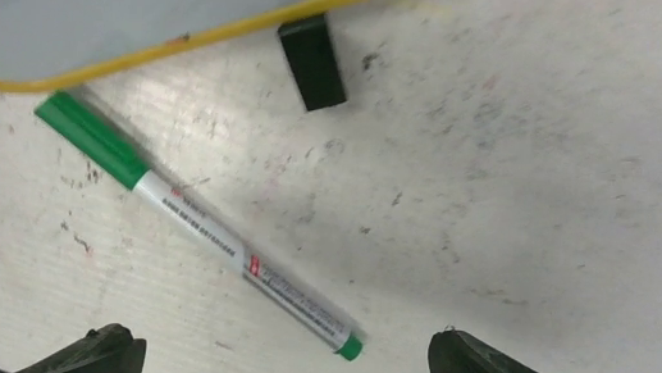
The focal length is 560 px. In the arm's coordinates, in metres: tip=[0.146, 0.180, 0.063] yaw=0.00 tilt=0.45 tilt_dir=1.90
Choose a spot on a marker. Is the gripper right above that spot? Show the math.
Marker: pixel (69, 118)
Going straight down, the gripper lands at: (310, 248)
Error right in the image ~ -0.082 m
Error up in the image ~ 0.045 m
Image right, in the arm's axes = (cos(yaw), sin(yaw)) = (cos(0.00), sin(0.00)) = (1.000, 0.000)
Image up, in the arm's axes = (-sin(yaw), cos(yaw)) = (0.000, 1.000)
Move = error right * image right + error up * image up = -0.082 * (1.000, 0.000) + 0.045 * (0.000, 1.000) = (-0.082, 0.045) m
New position = tip + move = (0.146, 0.180) + (-0.082, 0.045) = (0.064, 0.225) m
Distance to move = sqrt((-0.082)**2 + 0.045**2) = 0.094 m
Lined up (within 0.02 m)? 0.094 >= 0.02, so no
